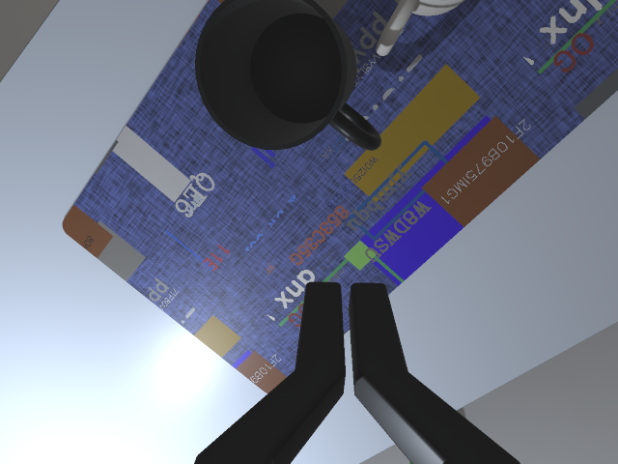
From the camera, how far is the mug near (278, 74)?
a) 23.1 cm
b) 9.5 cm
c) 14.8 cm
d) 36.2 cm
d

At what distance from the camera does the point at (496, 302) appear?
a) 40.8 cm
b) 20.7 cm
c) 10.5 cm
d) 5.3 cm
a

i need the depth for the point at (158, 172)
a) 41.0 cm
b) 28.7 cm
a

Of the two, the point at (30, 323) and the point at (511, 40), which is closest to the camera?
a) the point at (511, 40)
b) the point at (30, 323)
a

